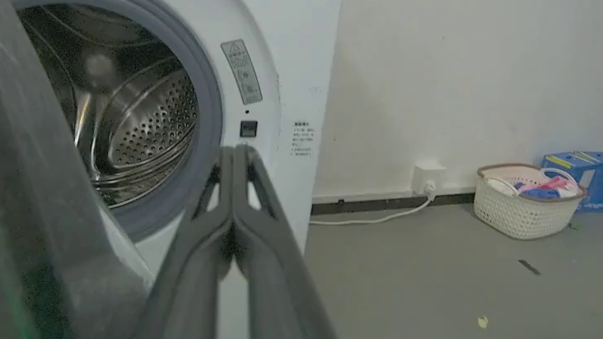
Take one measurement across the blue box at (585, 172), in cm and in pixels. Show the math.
Real span ~ 20.9 cm
Edges: (585, 151), (585, 211)
Span in the image = 211 - 151 = 60 px
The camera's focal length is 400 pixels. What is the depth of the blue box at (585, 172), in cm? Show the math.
Distance from the camera = focal length * real span / span in the image = 400 * 20.9 / 60 = 139.3 cm
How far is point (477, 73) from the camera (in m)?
1.21
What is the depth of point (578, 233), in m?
1.24
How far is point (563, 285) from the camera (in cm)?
100.7
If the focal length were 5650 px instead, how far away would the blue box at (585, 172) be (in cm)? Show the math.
Distance from the camera = focal length * real span / span in the image = 5650 * 20.9 / 60 = 1968.1 cm
